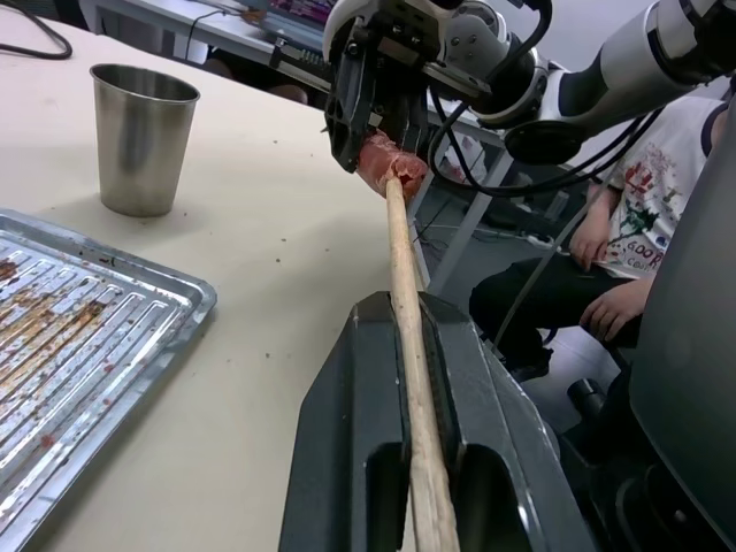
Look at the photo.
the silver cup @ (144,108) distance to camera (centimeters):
28
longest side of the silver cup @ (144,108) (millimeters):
96
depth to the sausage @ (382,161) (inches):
8
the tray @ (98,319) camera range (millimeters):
219
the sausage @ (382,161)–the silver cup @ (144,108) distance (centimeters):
18
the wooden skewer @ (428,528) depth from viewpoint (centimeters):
6
